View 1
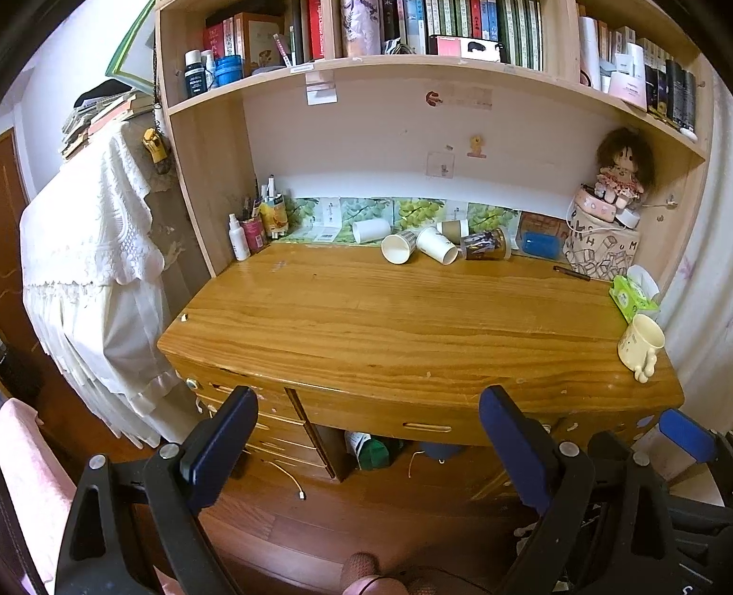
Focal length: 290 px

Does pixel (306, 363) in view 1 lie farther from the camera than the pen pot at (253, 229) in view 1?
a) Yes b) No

b

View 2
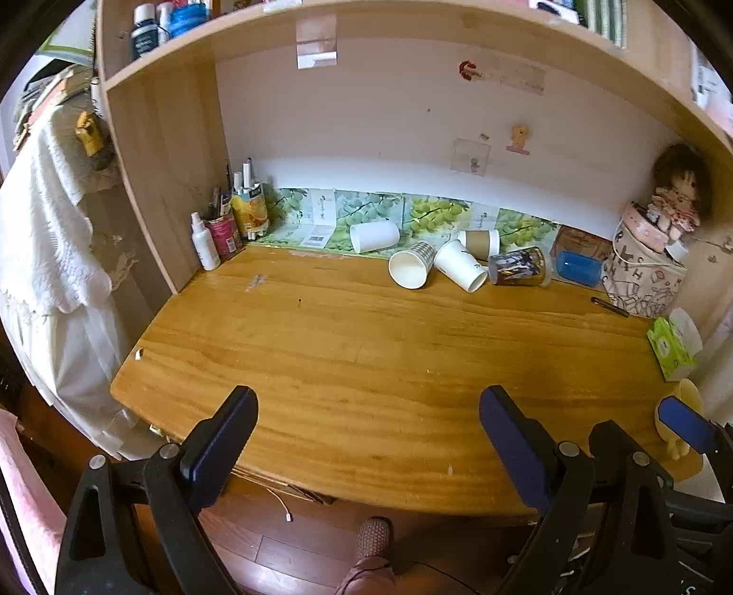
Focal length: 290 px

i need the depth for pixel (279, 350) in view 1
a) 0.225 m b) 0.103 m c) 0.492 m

c

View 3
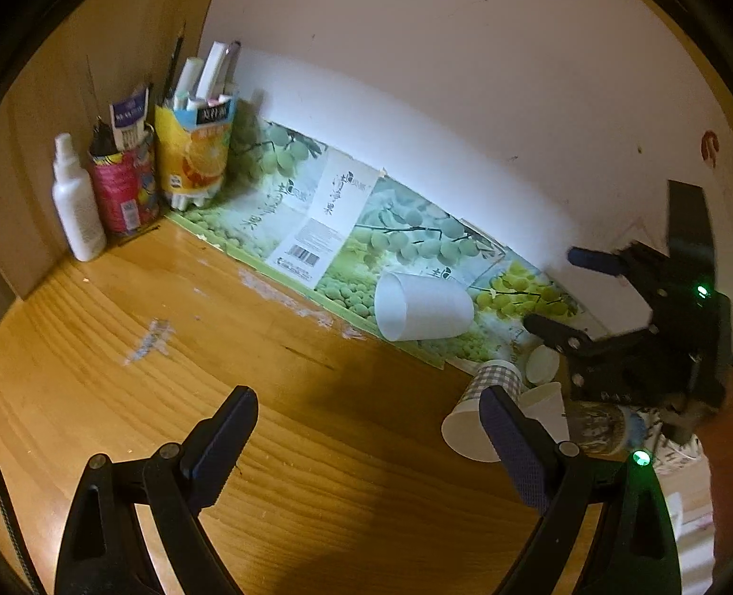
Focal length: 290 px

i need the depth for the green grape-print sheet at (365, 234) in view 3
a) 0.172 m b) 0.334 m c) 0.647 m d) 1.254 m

b

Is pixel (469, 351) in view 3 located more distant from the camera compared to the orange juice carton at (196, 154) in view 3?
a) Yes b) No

a

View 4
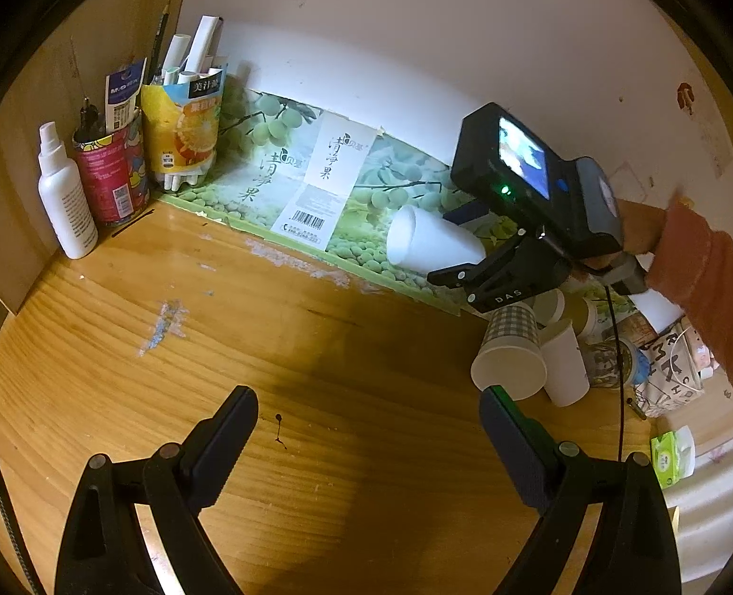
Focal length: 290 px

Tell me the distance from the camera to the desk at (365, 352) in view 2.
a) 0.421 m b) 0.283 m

a

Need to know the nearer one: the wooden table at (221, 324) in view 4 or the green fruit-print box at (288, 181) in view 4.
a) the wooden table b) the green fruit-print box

a

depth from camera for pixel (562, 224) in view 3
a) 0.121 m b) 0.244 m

b

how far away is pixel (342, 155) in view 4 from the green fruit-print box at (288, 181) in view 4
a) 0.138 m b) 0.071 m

b

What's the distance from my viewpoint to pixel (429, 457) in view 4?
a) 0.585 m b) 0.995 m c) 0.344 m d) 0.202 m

d

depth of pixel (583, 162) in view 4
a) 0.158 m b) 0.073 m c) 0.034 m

a

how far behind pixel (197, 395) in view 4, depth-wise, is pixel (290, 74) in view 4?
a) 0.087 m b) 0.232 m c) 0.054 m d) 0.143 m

c

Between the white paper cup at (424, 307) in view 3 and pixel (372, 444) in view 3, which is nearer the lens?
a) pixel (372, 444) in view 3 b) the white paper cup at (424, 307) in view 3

a

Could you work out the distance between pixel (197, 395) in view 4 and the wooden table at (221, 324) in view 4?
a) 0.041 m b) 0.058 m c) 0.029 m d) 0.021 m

b

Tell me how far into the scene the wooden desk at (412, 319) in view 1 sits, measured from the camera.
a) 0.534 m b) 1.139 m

a

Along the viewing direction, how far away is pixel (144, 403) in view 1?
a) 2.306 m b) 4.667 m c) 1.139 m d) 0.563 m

d

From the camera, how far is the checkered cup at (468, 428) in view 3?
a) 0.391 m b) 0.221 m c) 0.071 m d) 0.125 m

b

